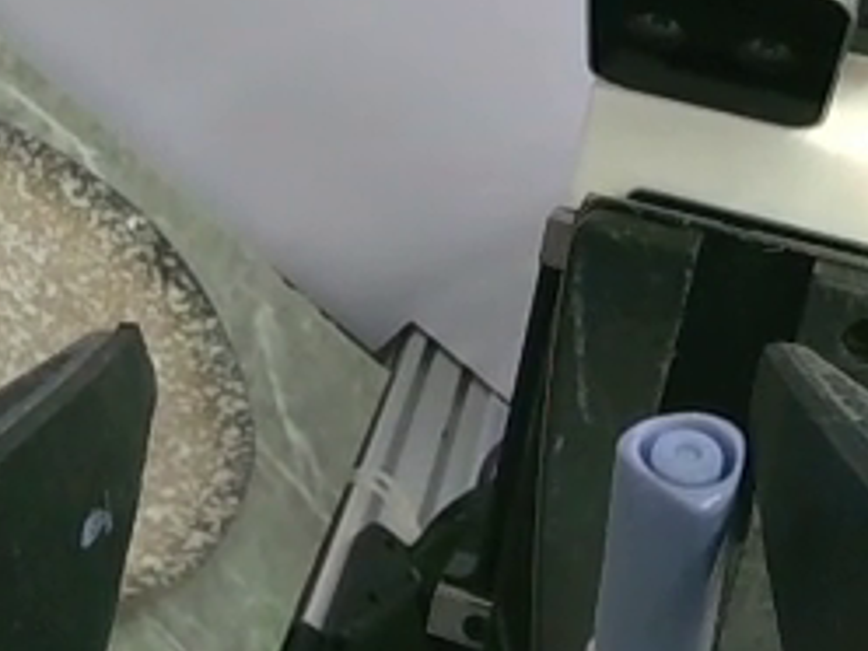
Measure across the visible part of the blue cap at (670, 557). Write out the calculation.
Physical span: about 1.1 cm
Edge pixels: (606, 546), (716, 566)
Span in pixels = sqrt((716 - 606)^2 + (566 - 546)^2) = 112 px
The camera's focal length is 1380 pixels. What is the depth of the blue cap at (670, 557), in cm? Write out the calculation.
Distance = focal length * physical span / span in pixels = 1380 * 1.1 / 112 = 13.6 cm
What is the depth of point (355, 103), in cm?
80.6
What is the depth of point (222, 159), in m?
0.831
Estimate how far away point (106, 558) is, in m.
0.133
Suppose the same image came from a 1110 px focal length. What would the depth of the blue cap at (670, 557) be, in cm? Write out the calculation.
Distance = focal length * physical span / span in pixels = 1110 * 1.1 / 112 = 10.9 cm
